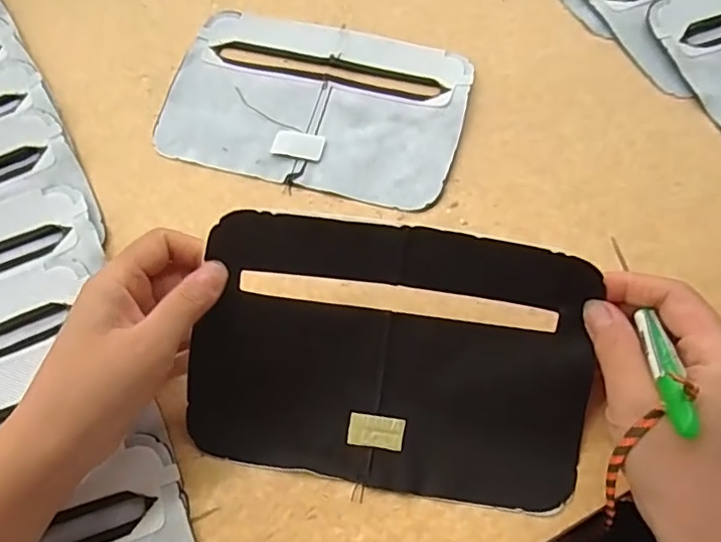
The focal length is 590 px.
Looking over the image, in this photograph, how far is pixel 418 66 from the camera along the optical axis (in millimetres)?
401

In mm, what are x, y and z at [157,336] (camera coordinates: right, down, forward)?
(-88, 29, 249)

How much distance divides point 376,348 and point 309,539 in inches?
3.86

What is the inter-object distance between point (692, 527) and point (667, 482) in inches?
0.77

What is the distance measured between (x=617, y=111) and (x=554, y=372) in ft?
0.626

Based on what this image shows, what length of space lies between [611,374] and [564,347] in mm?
30

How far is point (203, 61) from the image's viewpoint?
40.8cm

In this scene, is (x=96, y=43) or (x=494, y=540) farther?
(x=96, y=43)

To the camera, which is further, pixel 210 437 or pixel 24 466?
pixel 210 437

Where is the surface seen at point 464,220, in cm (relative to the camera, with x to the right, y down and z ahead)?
(6.2, -3.0, 35.3)

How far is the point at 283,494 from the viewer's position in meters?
0.285

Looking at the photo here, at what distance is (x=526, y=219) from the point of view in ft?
1.154

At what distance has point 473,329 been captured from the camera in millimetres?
296

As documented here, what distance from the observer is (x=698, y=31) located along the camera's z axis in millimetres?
406

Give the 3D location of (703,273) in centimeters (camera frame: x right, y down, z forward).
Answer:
(18.9, 0.2, 33.5)

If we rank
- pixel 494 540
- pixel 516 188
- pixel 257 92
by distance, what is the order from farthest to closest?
pixel 257 92, pixel 516 188, pixel 494 540

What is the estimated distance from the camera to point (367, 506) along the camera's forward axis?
28.3 cm

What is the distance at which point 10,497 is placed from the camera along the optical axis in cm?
22.8

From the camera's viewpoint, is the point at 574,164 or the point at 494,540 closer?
the point at 494,540

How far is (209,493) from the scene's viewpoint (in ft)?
0.938

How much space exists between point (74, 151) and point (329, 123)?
0.548 feet

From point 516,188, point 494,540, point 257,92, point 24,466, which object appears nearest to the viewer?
point 24,466

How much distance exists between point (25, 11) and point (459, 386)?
0.403 m
